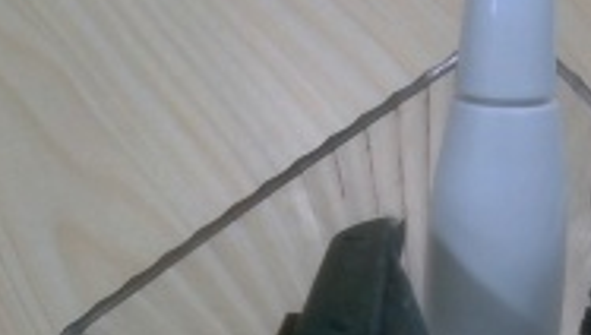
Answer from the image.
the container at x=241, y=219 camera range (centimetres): 22.2
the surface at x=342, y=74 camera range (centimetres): 24.0
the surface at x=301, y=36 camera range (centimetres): 25.0
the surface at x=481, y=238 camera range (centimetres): 8.2
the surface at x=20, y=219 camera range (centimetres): 23.5
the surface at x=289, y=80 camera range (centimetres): 24.2
